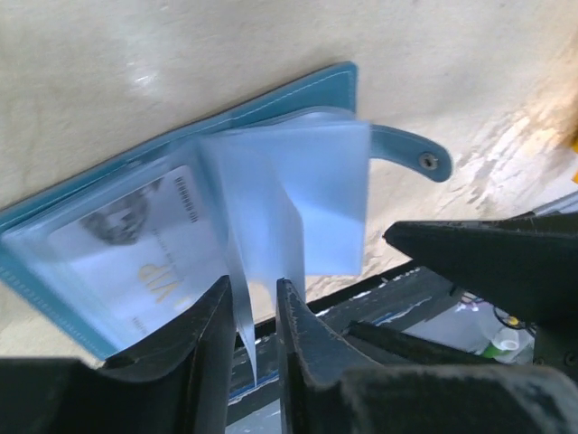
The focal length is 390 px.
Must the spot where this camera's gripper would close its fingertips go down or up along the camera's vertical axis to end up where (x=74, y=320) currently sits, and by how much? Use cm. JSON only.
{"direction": "down", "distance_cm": 1.9}

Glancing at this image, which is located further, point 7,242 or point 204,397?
point 7,242

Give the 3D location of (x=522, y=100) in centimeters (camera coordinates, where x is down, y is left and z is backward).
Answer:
(-8.3, -16.7, -28.2)

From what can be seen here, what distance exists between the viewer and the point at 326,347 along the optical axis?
81 mm

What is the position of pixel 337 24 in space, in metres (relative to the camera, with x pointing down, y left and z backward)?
(-0.076, -0.019, -0.155)

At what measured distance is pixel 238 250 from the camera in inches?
6.64

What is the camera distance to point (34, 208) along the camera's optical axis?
0.128 meters

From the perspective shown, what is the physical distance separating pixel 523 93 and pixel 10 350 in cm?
34.0

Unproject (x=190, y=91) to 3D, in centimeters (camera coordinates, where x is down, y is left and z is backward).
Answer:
(-4.4, 3.5, -13.7)

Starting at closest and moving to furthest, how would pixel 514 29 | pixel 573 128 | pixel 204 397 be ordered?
1. pixel 204 397
2. pixel 514 29
3. pixel 573 128

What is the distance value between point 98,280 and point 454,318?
0.521m

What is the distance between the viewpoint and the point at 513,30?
22.4cm

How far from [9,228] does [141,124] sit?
5.6 cm

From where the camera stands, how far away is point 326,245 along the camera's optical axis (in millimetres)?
188

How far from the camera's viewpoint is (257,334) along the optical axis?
0.900ft

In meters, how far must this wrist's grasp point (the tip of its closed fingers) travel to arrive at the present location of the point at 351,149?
0.063

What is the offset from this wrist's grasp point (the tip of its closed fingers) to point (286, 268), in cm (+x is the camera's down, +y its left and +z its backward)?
(-0.5, -1.2, -1.3)

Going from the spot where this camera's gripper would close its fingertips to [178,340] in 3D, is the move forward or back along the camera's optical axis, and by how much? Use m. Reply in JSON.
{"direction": "back", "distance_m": 0.064}

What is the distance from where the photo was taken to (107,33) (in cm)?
11.2

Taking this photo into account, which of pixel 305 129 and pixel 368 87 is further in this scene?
pixel 368 87

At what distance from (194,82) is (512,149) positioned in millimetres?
292

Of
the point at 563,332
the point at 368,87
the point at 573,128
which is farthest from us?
the point at 573,128

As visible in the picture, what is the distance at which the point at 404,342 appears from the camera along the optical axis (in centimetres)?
13.6

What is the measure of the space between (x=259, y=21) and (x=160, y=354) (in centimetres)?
11.5

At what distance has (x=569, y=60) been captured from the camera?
0.931 ft

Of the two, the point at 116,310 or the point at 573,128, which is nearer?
the point at 116,310

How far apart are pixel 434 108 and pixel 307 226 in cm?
11.4
